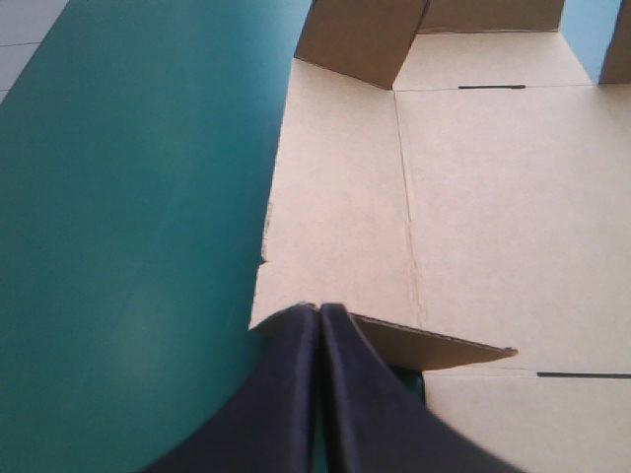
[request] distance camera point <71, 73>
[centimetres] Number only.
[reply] 54
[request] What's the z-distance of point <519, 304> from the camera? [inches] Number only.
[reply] 12
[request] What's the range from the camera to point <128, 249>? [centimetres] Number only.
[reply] 35
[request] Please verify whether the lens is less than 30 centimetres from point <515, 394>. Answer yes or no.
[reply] yes
